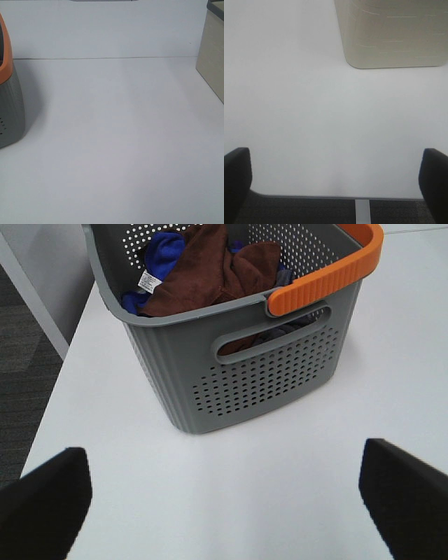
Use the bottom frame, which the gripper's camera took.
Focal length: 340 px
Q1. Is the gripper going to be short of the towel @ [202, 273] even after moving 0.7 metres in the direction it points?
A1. no

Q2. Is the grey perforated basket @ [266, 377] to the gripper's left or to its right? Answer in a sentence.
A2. Relative to my fingers, the grey perforated basket @ [266, 377] is on my right.

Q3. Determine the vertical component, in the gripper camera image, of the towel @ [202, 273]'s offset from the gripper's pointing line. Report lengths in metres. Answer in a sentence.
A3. Measured in the wrist cam image, the towel @ [202, 273]'s vertical distance from the end effector's aim line is 0.034 metres up.

